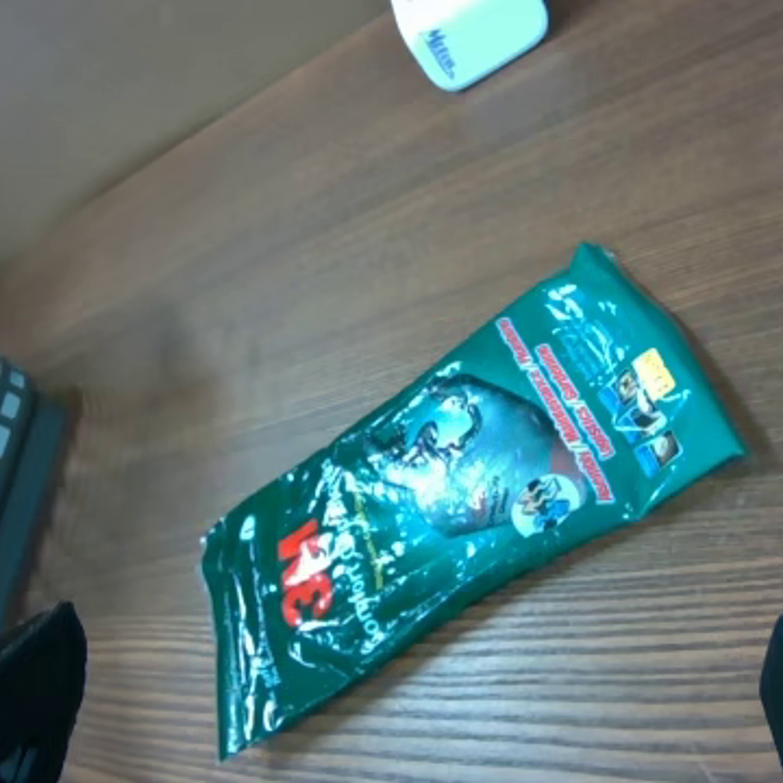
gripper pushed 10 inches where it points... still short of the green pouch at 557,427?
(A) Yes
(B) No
(B) No
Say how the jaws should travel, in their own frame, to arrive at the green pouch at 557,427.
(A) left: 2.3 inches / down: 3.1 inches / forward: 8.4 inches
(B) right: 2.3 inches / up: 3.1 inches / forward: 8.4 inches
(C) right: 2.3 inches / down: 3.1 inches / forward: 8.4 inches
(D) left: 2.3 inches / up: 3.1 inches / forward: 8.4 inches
(C) right: 2.3 inches / down: 3.1 inches / forward: 8.4 inches
